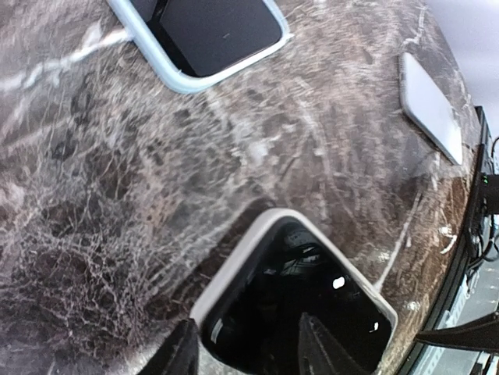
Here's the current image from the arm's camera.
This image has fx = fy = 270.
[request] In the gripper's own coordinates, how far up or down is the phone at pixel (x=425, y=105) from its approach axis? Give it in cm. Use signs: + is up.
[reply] 7.6
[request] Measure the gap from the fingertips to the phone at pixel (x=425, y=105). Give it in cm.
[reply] 24.5
